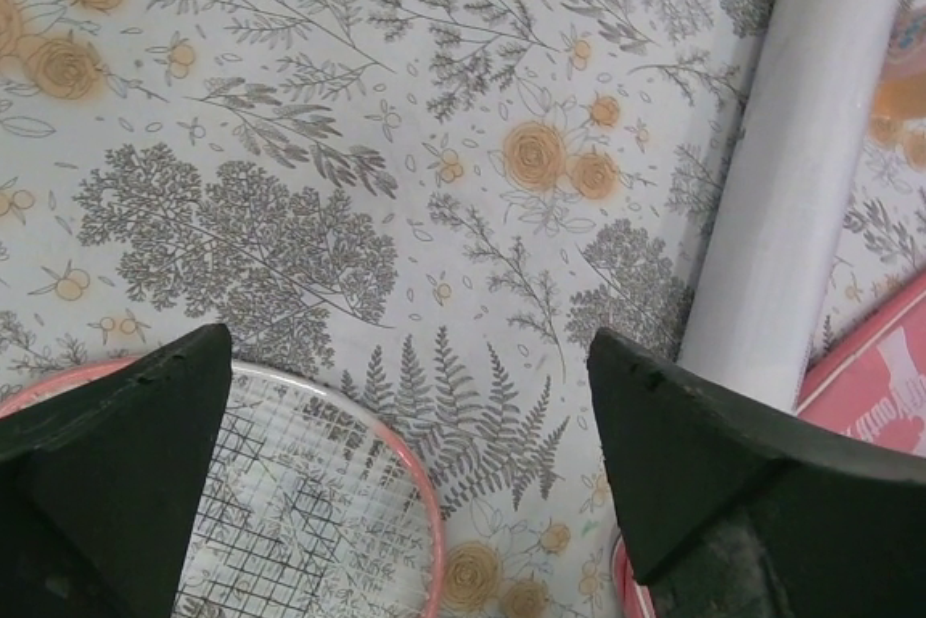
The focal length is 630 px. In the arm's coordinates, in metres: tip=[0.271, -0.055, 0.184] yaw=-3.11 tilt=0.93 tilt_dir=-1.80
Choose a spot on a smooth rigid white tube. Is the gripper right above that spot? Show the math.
Smooth rigid white tube: at (794, 158)
Spot straight below the gripper: (294, 304)
Error right in the picture ≈ 0.270 m
Error up in the picture ≈ 0.085 m
Picture right, in the arm's axes = (cos(yaw), sin(yaw)) = (cos(-3.11), sin(-3.11)) = (-1.000, -0.032)
Picture up, in the arm's axes = (-sin(yaw), cos(yaw)) = (0.032, -1.000)
Move = error right × picture right + error up × picture up = 0.270 × (-1.000, -0.032) + 0.085 × (0.032, -1.000) = (-0.267, -0.094) m
New position = tip + move = (0.271, -0.055) + (-0.267, -0.094) = (0.004, -0.149) m
Distance to move = √((-0.267)² + (-0.094)²) = 0.283 m
Lined up (within 0.02 m)? 0.283 ≥ 0.02, so no
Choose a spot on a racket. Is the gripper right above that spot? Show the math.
Racket: at (317, 539)
Spot straight below the gripper: (294, 304)
Error right in the picture ≈ 0.014 m
Error up in the picture ≈ -0.120 m
Picture right, in the arm's axes = (cos(yaw), sin(yaw)) = (cos(-3.11), sin(-3.11)) = (-1.000, -0.032)
Picture up, in the arm's axes = (-sin(yaw), cos(yaw)) = (0.032, -1.000)
Move = error right × picture right + error up × picture up = 0.014 × (-1.000, -0.032) + (-0.120) × (0.032, -1.000) = (-0.018, 0.120) m
New position = tip + move = (0.271, -0.055) + (-0.018, 0.120) = (0.253, 0.065) m
Distance to move = √((-0.018)² + 0.120²) = 0.121 m
Lined up (within 0.02 m)? 0.121 ≥ 0.02, so no
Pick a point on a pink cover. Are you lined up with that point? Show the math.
Pink cover: at (864, 391)
Spot straight below the gripper: (294, 304)
Error right in the picture ≈ 0.378 m
Error up in the picture ≈ -0.059 m
Picture right, in the arm's axes = (cos(yaw), sin(yaw)) = (cos(-3.11), sin(-3.11)) = (-1.000, -0.032)
Picture up, in the arm's axes = (-sin(yaw), cos(yaw)) = (0.032, -1.000)
Move = error right × picture right + error up × picture up = 0.378 × (-1.000, -0.032) + (-0.059) × (0.032, -1.000) = (-0.380, 0.047) m
New position = tip + move = (0.271, -0.055) + (-0.380, 0.047) = (-0.109, -0.008) m
Distance to move = √((-0.380)² + 0.047²) = 0.383 m
Lined up (within 0.02 m)? 0.383 ≥ 0.02, so no
